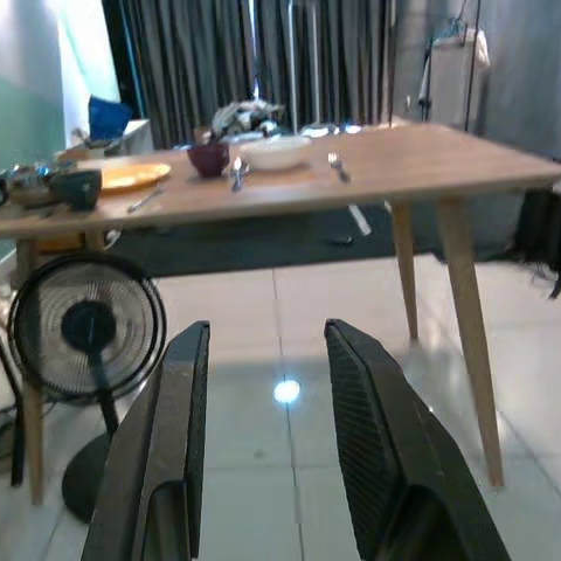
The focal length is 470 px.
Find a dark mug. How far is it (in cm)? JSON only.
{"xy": [81, 186], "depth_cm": 83.6}
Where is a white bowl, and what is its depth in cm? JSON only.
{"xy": [277, 151], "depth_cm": 90.1}
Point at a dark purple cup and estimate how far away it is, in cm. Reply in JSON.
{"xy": [208, 158], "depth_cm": 92.5}
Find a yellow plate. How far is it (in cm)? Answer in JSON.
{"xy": [125, 177], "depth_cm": 99.1}
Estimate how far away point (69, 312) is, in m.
0.976
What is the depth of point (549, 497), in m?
0.944
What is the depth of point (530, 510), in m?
0.923
